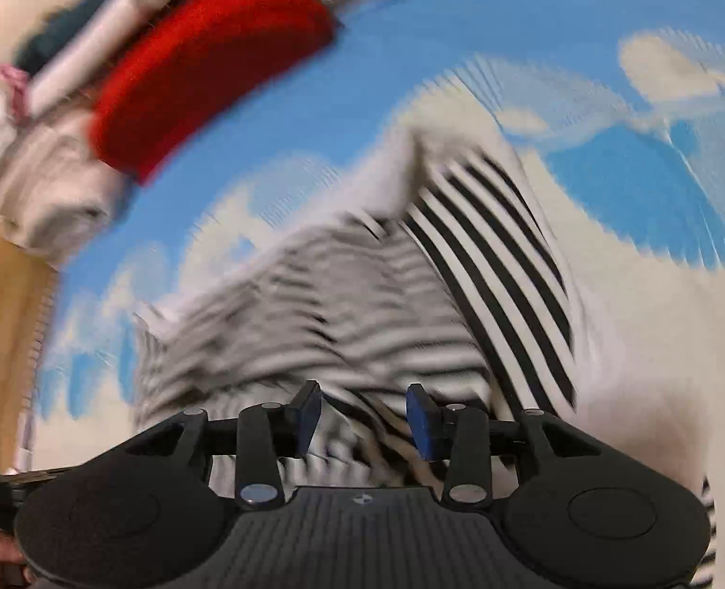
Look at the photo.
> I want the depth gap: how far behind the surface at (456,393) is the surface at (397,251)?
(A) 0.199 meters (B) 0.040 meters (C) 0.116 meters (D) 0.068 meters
D
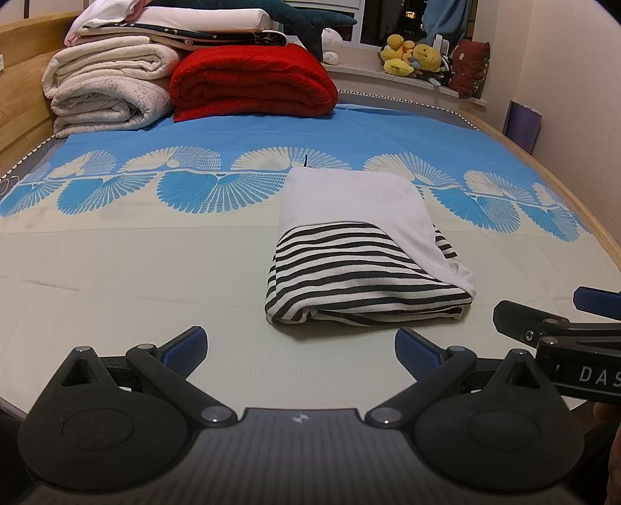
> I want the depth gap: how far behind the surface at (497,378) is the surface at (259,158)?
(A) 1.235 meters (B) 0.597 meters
B
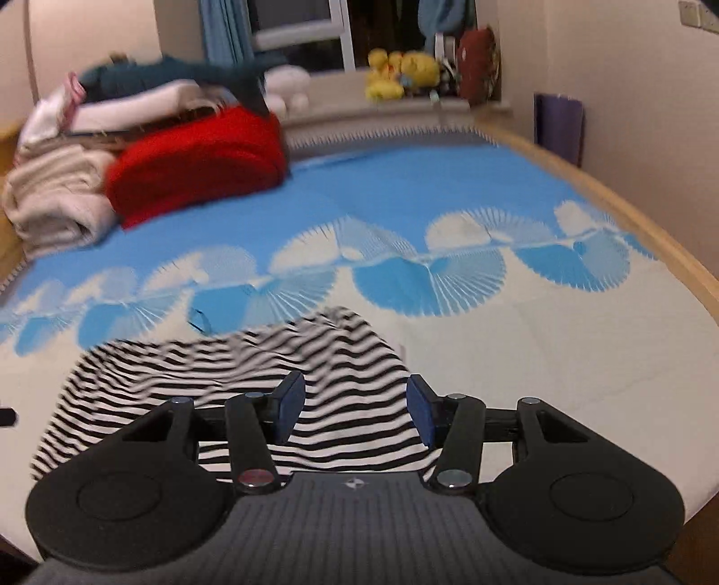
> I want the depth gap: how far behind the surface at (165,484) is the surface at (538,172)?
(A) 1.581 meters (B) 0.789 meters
B
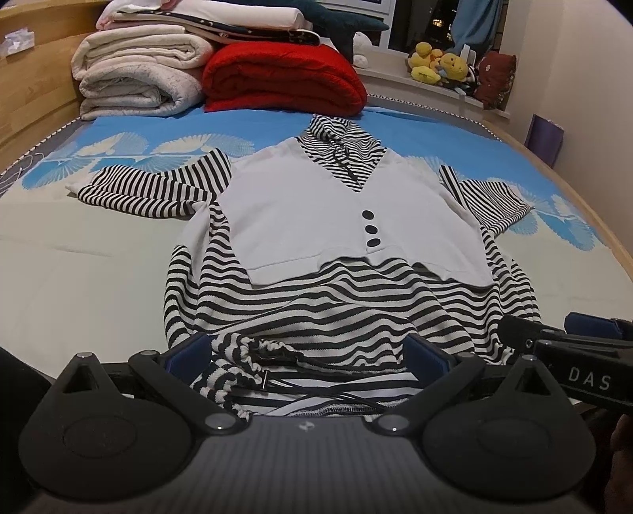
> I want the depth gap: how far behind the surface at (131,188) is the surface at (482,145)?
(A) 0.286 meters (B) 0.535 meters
B
